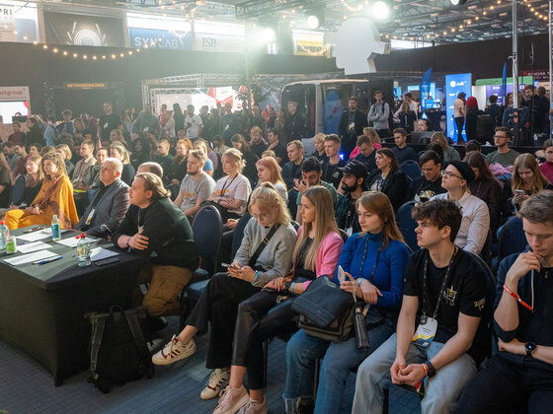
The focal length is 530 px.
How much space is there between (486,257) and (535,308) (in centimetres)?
144

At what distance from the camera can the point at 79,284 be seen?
3.49 meters

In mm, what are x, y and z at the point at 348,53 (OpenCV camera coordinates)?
(580, -1243, 4297)

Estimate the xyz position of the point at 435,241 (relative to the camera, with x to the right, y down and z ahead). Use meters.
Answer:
(0.74, 0.16, 2.44)

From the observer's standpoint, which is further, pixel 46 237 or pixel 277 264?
pixel 46 237

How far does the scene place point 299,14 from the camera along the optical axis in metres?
23.9

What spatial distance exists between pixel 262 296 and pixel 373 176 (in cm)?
263

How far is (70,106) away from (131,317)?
14.3m

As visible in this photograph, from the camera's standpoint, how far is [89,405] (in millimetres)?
3288

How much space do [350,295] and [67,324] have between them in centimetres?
194

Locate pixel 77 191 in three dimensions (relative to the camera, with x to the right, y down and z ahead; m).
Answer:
(-2.50, -0.19, 6.82)

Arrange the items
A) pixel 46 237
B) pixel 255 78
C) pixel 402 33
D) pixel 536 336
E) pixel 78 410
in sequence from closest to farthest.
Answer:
pixel 536 336 < pixel 78 410 < pixel 46 237 < pixel 255 78 < pixel 402 33

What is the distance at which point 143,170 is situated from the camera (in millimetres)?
5607

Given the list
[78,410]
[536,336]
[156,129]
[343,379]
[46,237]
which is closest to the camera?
[536,336]

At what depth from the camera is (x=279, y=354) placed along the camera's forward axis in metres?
3.85

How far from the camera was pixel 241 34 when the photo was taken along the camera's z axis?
79.8ft

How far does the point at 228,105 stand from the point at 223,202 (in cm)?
866

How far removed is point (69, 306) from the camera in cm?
351

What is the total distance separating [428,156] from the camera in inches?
177

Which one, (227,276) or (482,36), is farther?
(482,36)

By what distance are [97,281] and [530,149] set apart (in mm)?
5394

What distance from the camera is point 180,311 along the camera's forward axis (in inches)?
155

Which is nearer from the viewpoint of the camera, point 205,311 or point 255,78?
point 205,311
